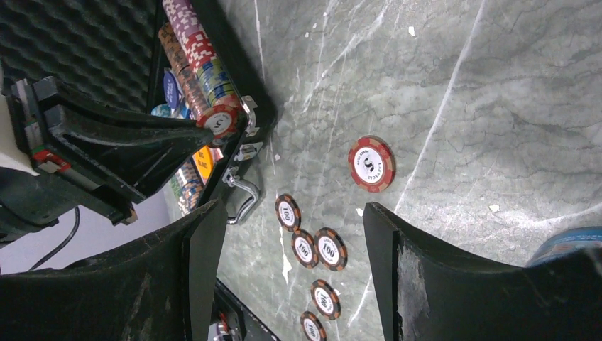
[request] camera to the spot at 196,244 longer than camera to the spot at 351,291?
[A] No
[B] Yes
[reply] A
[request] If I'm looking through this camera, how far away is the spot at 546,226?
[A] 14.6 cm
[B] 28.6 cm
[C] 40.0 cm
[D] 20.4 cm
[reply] A
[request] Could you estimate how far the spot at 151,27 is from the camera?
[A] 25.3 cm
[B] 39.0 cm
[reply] B
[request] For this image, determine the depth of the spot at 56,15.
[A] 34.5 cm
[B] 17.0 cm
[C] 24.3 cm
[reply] A
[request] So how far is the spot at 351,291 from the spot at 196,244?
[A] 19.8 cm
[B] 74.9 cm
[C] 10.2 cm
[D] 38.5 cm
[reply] A
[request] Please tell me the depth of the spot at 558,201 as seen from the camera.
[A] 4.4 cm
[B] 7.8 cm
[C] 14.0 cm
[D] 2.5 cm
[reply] C
